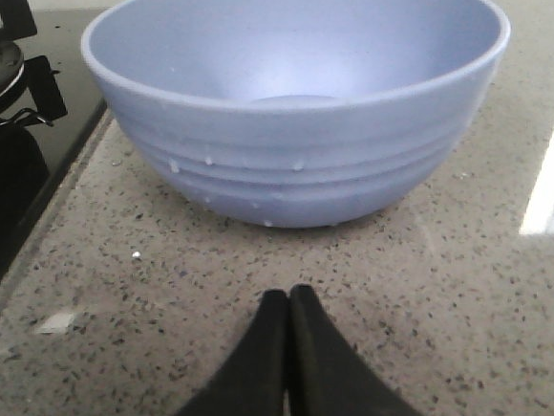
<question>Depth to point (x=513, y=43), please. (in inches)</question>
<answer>13.1 in.</answer>
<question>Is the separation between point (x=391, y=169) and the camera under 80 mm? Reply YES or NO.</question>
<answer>NO.</answer>
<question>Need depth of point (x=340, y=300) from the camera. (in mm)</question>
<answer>160 mm.</answer>
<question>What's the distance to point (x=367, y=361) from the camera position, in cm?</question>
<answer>14.2 cm.</answer>
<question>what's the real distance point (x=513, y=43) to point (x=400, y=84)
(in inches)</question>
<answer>6.8 in.</answer>
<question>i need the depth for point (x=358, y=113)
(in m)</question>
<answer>0.115 m.</answer>
